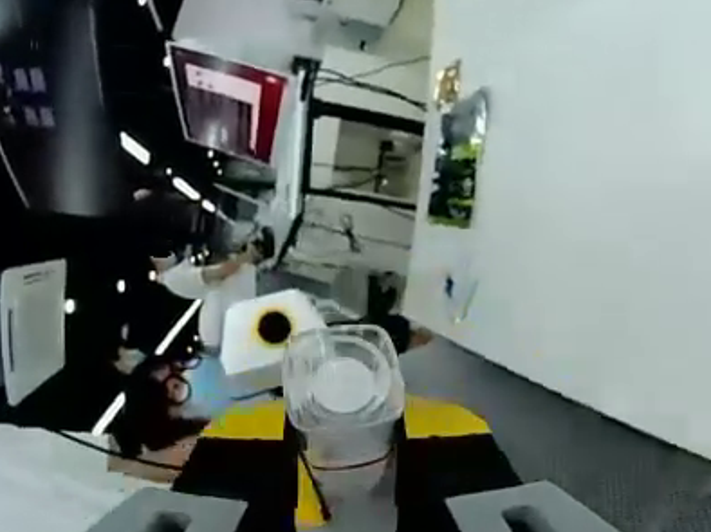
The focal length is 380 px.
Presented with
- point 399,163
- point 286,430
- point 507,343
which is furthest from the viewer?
point 399,163

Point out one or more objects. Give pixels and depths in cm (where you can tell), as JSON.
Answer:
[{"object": "green packet", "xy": [455, 179], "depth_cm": 42.0}, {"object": "clear jar", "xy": [341, 390]}]

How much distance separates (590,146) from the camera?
225 millimetres

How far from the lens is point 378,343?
0.113m

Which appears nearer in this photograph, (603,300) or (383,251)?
(603,300)

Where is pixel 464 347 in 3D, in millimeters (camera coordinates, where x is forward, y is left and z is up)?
(370, -110, -83)

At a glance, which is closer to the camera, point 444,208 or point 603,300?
point 603,300

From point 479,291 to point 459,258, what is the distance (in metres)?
0.057

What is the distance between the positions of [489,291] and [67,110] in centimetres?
75.7

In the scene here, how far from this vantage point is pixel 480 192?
0.368 m

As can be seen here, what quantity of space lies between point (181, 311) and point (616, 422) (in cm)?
562.7

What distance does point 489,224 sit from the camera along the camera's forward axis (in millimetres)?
348

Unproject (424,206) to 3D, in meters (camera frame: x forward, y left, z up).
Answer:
(0.500, -0.093, 0.079)

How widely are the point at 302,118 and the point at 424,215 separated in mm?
234

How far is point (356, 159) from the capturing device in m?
2.370

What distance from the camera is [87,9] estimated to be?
1.220 ft

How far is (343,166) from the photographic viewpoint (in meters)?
2.373

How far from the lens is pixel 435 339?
0.424 m
